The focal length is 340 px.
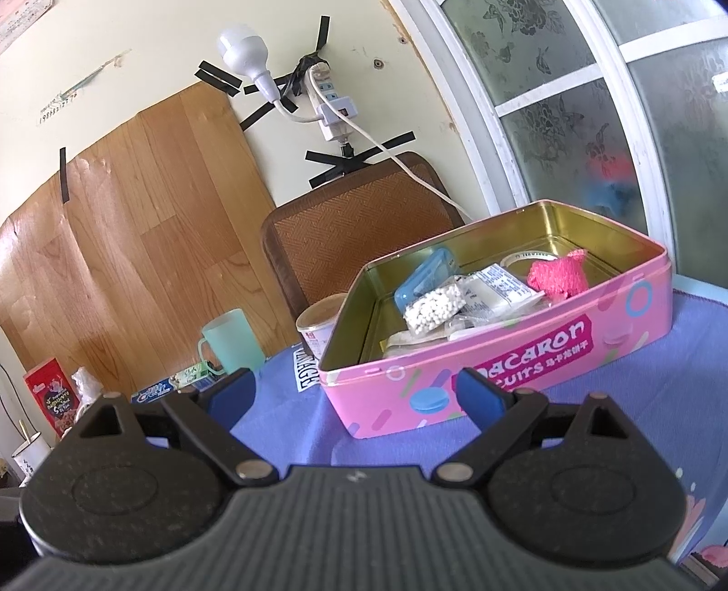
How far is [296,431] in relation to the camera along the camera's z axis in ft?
1.006

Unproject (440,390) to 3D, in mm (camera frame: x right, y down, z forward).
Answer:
(55, 68, 233)

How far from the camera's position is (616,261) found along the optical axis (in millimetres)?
289

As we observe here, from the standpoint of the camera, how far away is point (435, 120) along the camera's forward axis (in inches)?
25.36

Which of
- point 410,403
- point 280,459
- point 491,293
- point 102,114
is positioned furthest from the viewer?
point 102,114

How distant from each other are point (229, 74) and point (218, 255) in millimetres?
369

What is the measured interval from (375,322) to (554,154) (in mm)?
438

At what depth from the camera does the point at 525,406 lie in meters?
0.078

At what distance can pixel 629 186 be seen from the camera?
375mm

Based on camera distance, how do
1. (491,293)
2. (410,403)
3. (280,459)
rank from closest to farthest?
1. (410,403)
2. (280,459)
3. (491,293)

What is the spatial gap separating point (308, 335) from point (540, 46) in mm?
575

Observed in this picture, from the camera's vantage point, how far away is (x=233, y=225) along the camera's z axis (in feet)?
1.934

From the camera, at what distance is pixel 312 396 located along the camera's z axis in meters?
0.363

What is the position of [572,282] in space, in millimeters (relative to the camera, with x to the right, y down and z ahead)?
(191, -11, 270)

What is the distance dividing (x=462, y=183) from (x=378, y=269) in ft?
1.041

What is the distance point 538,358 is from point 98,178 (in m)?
0.767

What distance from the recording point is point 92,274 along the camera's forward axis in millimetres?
533

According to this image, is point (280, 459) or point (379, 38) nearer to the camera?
point (280, 459)

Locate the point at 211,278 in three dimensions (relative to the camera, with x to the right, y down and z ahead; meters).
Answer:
(-0.288, -0.032, 0.600)

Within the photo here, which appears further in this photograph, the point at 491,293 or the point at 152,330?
the point at 152,330

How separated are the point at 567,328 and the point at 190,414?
8.79 inches

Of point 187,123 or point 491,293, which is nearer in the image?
point 491,293

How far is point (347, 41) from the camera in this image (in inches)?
22.52
